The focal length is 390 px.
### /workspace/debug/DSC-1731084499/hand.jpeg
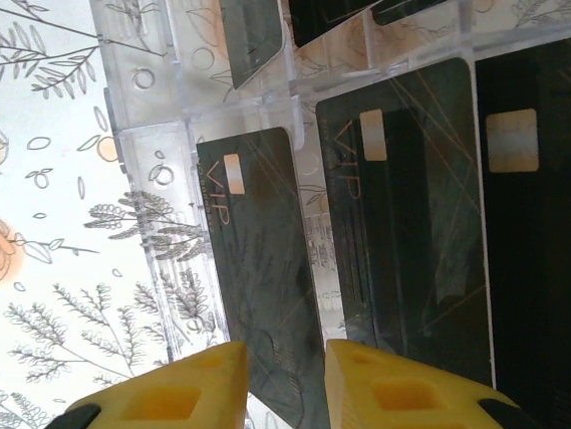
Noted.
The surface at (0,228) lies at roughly 14.7cm from the camera.
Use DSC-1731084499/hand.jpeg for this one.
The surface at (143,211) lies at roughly 15.3cm from the camera.
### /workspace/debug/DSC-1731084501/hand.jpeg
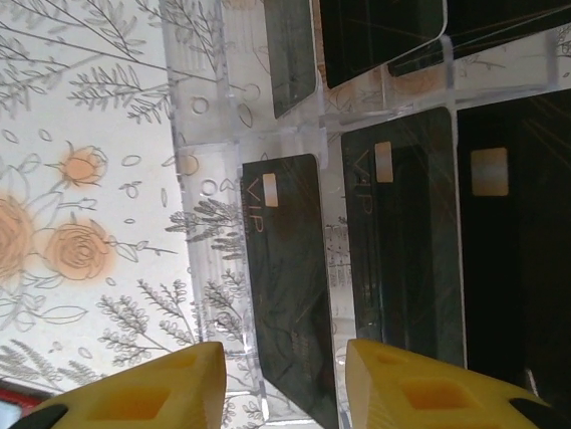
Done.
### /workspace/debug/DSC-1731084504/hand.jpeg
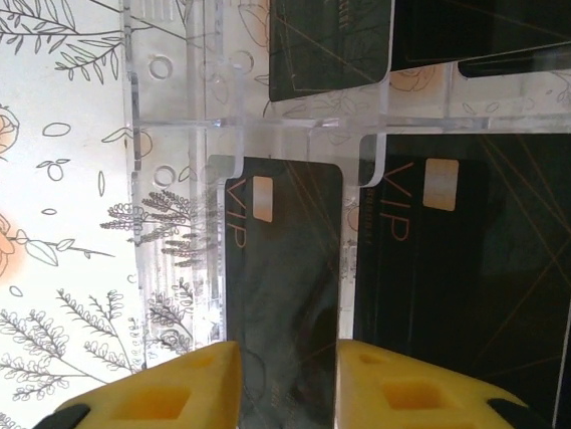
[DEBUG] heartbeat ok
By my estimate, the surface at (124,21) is 12.5cm from the camera.
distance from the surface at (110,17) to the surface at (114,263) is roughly 8.3cm
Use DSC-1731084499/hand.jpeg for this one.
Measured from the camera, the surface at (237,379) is 7.6cm away.
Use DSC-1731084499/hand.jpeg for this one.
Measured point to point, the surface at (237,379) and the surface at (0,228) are 12.6cm apart.
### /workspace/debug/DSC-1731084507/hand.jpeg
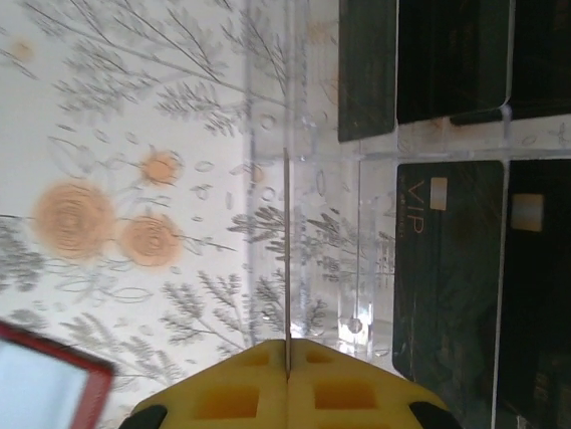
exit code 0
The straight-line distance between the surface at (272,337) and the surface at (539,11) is 17.9cm.
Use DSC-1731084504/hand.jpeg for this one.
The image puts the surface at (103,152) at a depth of 13.1cm.
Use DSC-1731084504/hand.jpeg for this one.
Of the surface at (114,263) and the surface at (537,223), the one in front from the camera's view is the surface at (537,223).
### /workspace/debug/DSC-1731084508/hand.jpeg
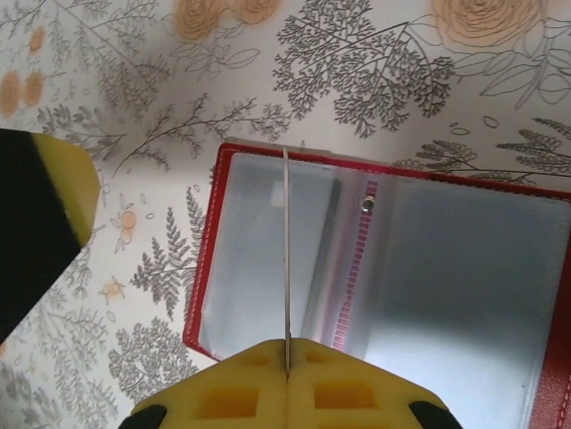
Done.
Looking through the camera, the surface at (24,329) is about 29.5cm away.
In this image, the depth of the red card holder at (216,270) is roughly 19.9cm.
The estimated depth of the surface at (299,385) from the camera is 6.9cm.
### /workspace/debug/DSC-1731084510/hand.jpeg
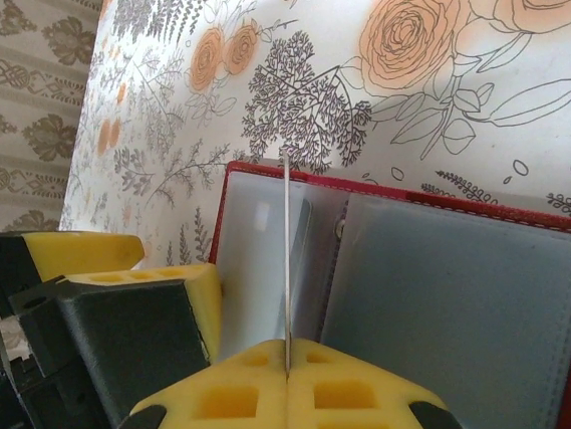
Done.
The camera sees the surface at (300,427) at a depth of 5.8cm.
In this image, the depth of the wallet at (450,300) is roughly 9.8cm.
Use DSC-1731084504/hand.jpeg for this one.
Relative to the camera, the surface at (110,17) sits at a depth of 12.4cm.
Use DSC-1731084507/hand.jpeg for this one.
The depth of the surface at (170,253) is 20.6cm.
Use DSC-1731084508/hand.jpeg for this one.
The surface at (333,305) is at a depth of 16.3cm.
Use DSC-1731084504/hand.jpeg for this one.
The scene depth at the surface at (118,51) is 12.7cm.
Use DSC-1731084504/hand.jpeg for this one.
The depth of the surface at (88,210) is 13.3cm.
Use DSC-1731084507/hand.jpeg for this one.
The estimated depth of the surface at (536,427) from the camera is 11.7cm.
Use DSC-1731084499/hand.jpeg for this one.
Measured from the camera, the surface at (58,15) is 13.7cm away.
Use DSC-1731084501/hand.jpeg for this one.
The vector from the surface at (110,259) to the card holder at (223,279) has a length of 5.3cm.
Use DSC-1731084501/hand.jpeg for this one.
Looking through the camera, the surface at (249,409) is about 19.0cm away.
